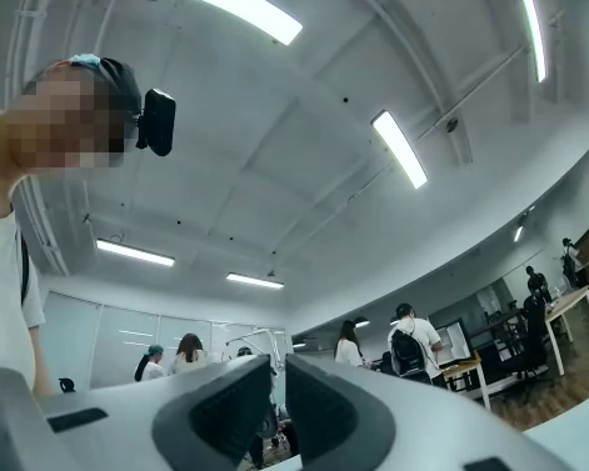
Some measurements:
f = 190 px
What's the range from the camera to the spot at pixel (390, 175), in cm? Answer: Roughly 298.7 cm
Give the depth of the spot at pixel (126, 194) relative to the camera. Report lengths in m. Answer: Roughly 2.358 m
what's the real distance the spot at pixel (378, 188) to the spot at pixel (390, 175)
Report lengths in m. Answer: Roughly 0.308 m
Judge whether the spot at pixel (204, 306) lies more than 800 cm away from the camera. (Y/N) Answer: N
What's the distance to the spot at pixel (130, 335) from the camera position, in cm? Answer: Roughly 252.0 cm
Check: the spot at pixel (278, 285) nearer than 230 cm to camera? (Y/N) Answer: N
